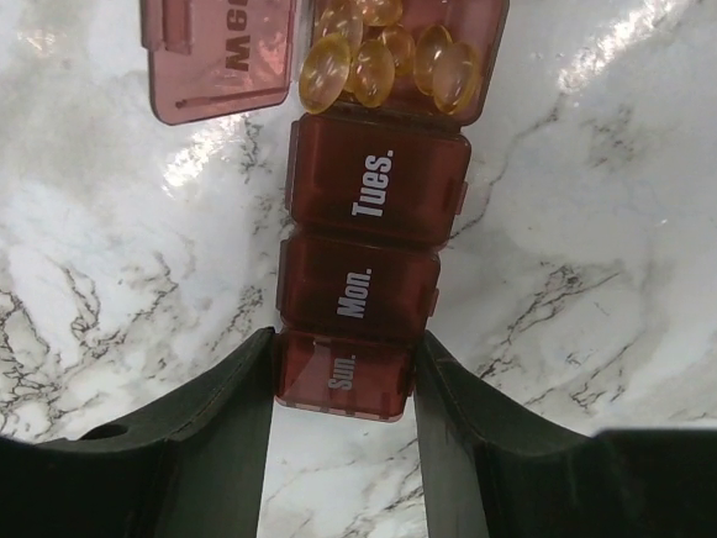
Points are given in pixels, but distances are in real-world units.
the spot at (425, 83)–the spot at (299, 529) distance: 19.1cm.
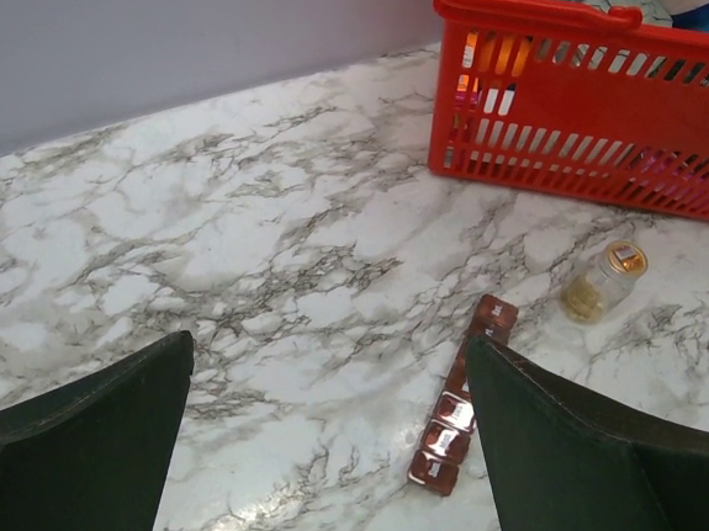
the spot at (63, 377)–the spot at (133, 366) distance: 41.5cm.
